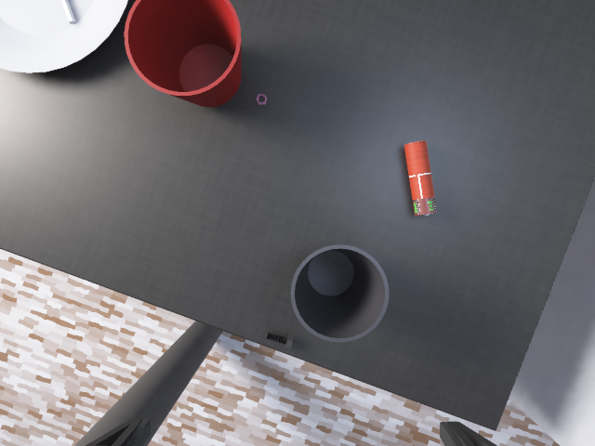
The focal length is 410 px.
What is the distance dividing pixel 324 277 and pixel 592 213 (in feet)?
1.361

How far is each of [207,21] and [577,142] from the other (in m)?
0.375

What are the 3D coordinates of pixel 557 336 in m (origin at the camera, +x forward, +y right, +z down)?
(0.551, 0.346, 0.151)

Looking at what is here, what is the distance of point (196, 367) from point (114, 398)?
58.8cm

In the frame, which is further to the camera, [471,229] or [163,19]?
[471,229]

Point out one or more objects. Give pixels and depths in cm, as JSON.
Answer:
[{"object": "nut", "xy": [260, 96], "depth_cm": 41.1}, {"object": "hex key", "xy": [68, 11], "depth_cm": 40.5}, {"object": "cup", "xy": [339, 293], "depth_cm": 41.6}, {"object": "battery", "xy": [420, 178], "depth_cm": 39.4}, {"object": "bolt", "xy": [282, 339], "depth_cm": 41.4}]

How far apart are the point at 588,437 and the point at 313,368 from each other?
996 mm

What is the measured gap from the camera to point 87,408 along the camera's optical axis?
1392mm

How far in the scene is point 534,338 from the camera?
0.596 metres

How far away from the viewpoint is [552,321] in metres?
0.571

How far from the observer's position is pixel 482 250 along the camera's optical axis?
41.6 centimetres

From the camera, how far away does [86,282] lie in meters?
1.379

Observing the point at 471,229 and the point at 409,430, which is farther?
the point at 409,430

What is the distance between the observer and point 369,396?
1.377 metres

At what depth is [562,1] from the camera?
1.337 ft

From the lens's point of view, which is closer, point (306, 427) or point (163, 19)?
point (163, 19)

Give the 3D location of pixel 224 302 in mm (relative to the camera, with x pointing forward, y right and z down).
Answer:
(422, -74, 81)

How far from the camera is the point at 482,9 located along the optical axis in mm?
409
